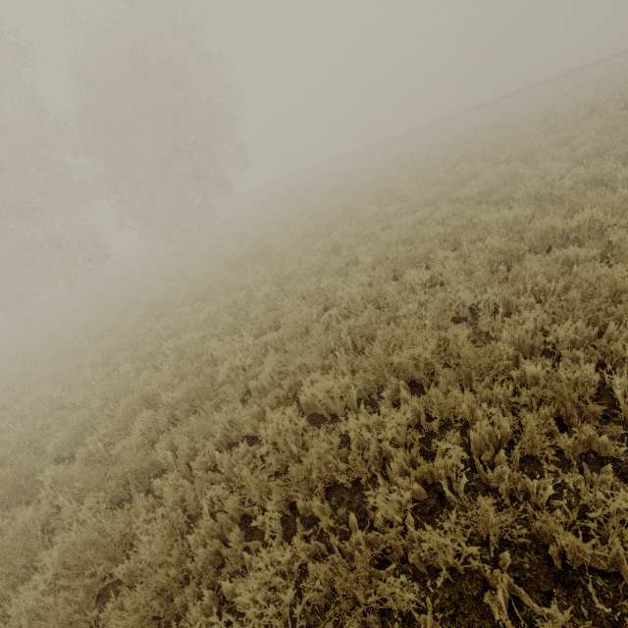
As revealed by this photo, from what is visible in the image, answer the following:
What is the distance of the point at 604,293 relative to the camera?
399cm

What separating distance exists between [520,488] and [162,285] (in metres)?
15.7

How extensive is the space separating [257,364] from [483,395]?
3801 millimetres

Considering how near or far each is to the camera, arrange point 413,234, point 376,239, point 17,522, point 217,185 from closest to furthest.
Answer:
point 17,522 → point 413,234 → point 376,239 → point 217,185

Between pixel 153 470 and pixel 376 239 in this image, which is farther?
pixel 376 239

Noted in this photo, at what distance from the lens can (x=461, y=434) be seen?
364 centimetres

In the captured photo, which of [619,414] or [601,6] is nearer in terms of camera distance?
[619,414]

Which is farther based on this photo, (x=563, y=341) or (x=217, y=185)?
(x=217, y=185)

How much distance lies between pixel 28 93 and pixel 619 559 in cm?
3091

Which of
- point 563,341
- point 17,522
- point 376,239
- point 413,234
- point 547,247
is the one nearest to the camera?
point 563,341

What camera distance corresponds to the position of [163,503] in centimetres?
426

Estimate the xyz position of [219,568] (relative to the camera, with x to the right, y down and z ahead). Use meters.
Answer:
(-1.01, 2.72, 3.35)

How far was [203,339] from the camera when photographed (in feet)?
28.1

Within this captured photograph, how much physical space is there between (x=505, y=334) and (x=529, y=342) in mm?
284

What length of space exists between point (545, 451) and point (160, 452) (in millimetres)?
4829

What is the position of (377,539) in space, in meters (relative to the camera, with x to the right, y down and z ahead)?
(0.58, 2.07, 2.88)

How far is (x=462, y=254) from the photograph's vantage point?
707 cm

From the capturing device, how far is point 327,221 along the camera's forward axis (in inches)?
549

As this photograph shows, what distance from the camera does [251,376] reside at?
5773 millimetres

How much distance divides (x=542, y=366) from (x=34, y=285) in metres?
27.3

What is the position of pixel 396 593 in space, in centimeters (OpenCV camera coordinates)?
(64, 216, 243)

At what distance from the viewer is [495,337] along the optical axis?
4.73 metres
